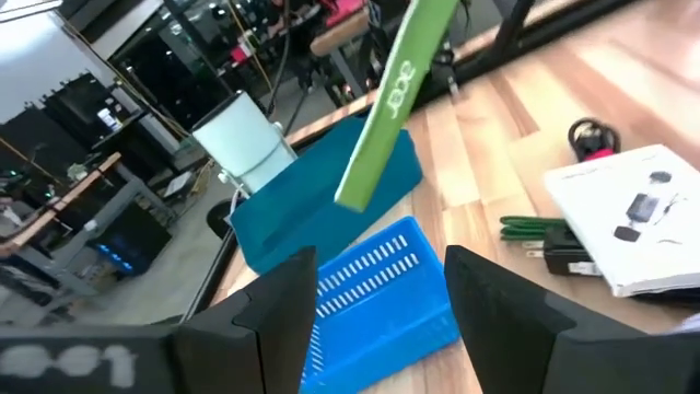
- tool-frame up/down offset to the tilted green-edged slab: up: 0.044 m
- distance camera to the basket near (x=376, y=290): 0.362 m
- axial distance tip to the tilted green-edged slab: 0.059 m
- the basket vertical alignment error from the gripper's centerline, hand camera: down: 0.154 m
